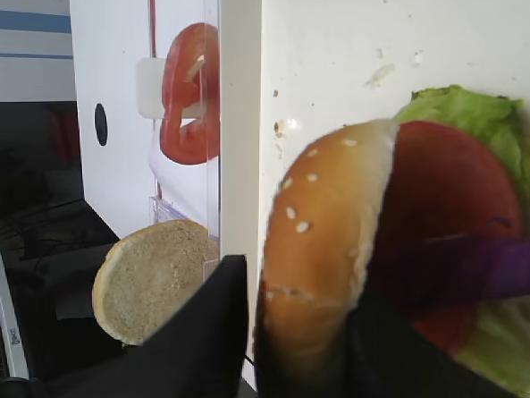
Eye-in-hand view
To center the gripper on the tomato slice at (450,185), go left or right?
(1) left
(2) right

2

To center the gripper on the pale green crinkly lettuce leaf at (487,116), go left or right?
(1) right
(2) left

1

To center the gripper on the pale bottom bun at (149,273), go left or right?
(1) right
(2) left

2

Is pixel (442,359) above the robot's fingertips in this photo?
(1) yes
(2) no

2

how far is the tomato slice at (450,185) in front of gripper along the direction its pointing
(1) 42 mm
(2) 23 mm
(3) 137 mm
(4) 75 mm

2

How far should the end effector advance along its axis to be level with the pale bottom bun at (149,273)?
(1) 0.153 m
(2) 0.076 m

1

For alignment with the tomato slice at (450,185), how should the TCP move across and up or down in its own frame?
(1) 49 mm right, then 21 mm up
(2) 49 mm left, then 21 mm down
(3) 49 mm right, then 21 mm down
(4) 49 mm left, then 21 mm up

1

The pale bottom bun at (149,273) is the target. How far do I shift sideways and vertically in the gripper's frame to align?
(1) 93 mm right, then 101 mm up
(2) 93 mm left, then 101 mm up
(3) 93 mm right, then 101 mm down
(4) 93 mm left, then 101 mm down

4

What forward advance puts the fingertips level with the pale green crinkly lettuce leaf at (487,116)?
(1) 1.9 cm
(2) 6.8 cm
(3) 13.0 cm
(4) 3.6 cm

4

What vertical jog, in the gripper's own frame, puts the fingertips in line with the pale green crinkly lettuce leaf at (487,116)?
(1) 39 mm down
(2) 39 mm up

2

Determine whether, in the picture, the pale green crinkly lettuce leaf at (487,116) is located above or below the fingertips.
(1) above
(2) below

1

